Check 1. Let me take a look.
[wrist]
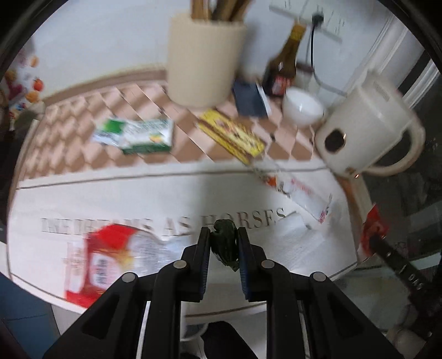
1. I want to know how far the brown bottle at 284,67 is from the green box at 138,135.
~38.9 centimetres
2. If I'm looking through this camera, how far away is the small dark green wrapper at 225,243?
11.1 centimetres or so.
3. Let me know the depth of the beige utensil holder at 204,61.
25.5 centimetres.
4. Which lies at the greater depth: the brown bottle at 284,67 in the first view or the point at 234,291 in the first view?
The brown bottle at 284,67 in the first view is more distant.
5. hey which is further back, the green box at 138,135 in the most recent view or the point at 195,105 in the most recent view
The point at 195,105 in the most recent view is further.
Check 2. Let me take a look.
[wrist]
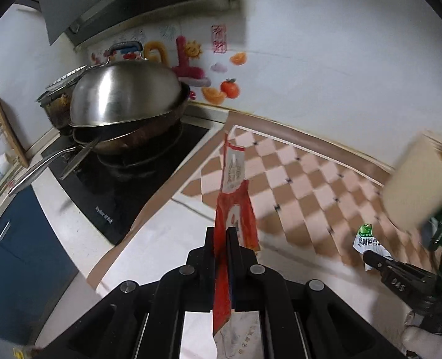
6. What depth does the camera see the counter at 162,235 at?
It's about 34.3 centimetres away.
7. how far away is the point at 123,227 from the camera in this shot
Its depth is about 35.6 centimetres.
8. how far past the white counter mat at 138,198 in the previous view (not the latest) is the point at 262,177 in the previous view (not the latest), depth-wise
Close to 5.5 centimetres.
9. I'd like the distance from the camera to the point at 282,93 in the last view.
Approximately 45.5 centimetres.
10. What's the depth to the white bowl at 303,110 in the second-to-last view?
The white bowl at 303,110 in the second-to-last view sits about 33.6 centimetres away.
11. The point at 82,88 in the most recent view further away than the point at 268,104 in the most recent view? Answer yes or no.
No
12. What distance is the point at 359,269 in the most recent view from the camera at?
I'd say 26.3 centimetres.
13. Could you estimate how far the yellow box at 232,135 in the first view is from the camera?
That's 31.4 centimetres.
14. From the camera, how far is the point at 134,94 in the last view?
The depth is 32.0 centimetres.
